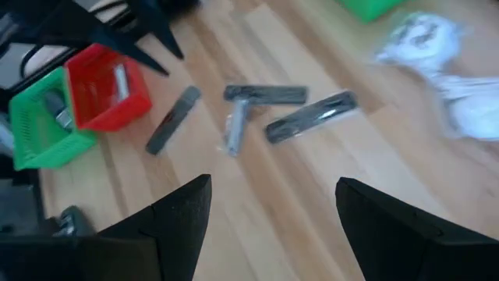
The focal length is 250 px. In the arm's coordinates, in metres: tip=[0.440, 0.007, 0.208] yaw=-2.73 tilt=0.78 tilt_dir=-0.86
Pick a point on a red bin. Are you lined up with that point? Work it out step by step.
Red bin: at (104, 112)
Where the gripper would land if lowered straight down: (309, 221)
Gap right in the picture: about -0.285 m
Gap up in the picture: about 0.158 m
Picture right, in the arm's axes = (cos(yaw), sin(yaw)) = (cos(-2.73), sin(-2.73)) = (-0.916, -0.400)
Picture up, in the arm's axes = (-sin(yaw), cos(yaw)) = (0.400, -0.916)
Move = gap right * picture right + gap up * picture up = -0.285 * (-0.916, -0.400) + 0.158 * (0.400, -0.916) = (0.324, -0.031) m
Target = tip + move = (0.440, 0.007) + (0.324, -0.031) = (0.764, -0.024) m
Length of the move = sqrt(0.324^2 + (-0.031)^2) = 0.325 m
Lined up (within 0.02 m)? 0.325 >= 0.02, so no
